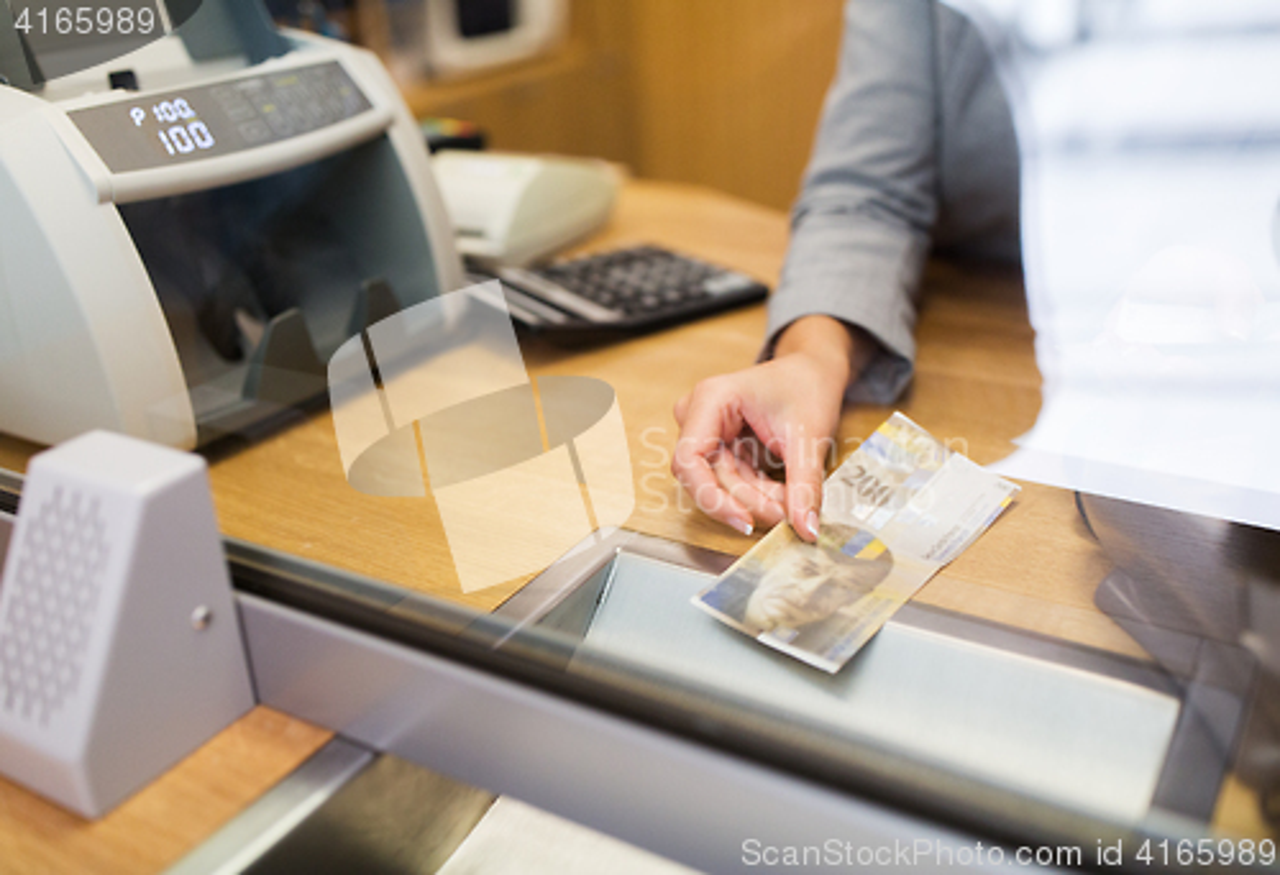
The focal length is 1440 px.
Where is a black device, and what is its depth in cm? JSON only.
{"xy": [623, 292], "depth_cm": 105.5}
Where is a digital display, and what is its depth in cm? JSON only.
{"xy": [218, 116], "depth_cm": 88.3}
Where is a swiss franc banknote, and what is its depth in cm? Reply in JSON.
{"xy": [861, 548], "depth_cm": 71.5}
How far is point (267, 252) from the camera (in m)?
0.958
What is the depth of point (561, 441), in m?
0.782
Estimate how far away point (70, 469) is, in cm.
69.4
